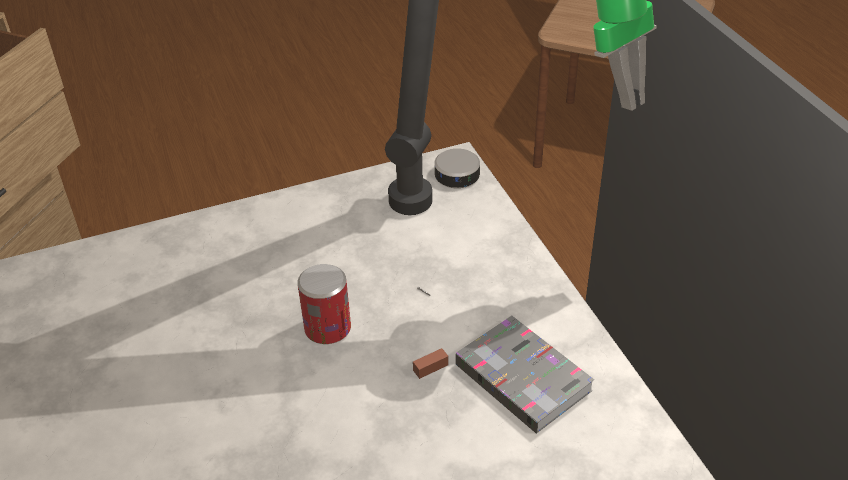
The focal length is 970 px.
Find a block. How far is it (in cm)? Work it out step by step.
Position in the image: (430, 363)
Edge pixels: (414, 370), (447, 355)
Size in the image = √((447 - 414)² + (370 - 355)²) = 36 px
Real size ≈ 5.5 cm
Distance = focal length · real size / size in the image = 970 · 5.5 / 36 = 148.2 cm
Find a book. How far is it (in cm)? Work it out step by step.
Position in the image: (524, 373)
Edge pixels: (482, 335), (567, 408)
Size in the image = √((567 - 482)² + (408 - 335)²) = 112 px
Real size ≈ 17.4 cm
Distance = focal length · real size / size in the image = 970 · 17.4 / 112 = 150.7 cm
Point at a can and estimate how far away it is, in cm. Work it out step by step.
Position in the image: (457, 168)
Edge pixels: (434, 168), (479, 168)
Size in the image = 479 - 434 = 45 px
Real size ≈ 8.3 cm
Distance = focal length · real size / size in the image = 970 · 8.3 / 45 = 178.9 cm
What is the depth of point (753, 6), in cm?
375.7
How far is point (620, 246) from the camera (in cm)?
212.1
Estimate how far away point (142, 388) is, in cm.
145.0
